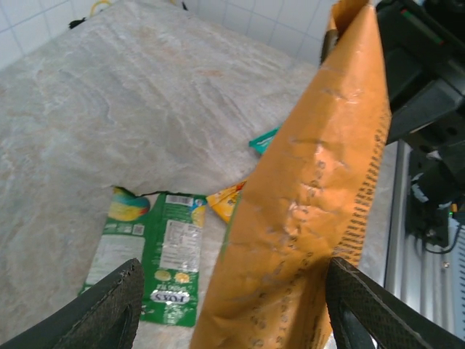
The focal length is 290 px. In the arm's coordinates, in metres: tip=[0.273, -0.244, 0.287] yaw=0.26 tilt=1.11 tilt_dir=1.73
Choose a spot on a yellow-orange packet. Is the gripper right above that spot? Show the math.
Yellow-orange packet: pixel (221, 201)
Going straight down, the gripper lands at: (235, 274)
Gap right in the image ≈ 0.031 m (measured in the arm's xy plane; from this camera angle, the point appears left of the landing spot)
Gap up in the image ≈ 0.175 m
Image right, in the arm's axes = (cos(yaw), sin(yaw)) = (cos(0.26), sin(0.26)) = (0.966, 0.257)
Image up, in the arm's axes = (-sin(yaw), cos(yaw)) = (-0.257, 0.966)
Move = gap right × image right + gap up × image up = 0.031 × (0.966, 0.257) + 0.175 × (-0.257, 0.966) = (-0.015, 0.177) m
Target = tip + move = (0.273, -0.244) + (-0.015, 0.177) = (0.258, -0.067) m
Length of the move = √((-0.015)² + 0.177²) = 0.178 m
Lined up (within 0.02 m)? 0.178 ≥ 0.02, so no
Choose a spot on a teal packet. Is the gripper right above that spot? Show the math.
Teal packet: pixel (154, 228)
Going straight down, the gripper lands at: (235, 274)
Gap right in the image ≈ -0.054 m
Gap up in the image ≈ 0.124 m
Image right, in the arm's axes = (cos(yaw), sin(yaw)) = (cos(0.26), sin(0.26)) = (0.966, 0.257)
Image up, in the arm's axes = (-sin(yaw), cos(yaw)) = (-0.257, 0.966)
Move = gap right × image right + gap up × image up = -0.054 × (0.966, 0.257) + 0.124 × (-0.257, 0.966) = (-0.084, 0.106) m
Target = tip + move = (0.273, -0.244) + (-0.084, 0.106) = (0.189, -0.138) m
Length of the move = √((-0.084)² + 0.106²) = 0.135 m
Lined up (within 0.02 m)? 0.135 ≥ 0.02, so no
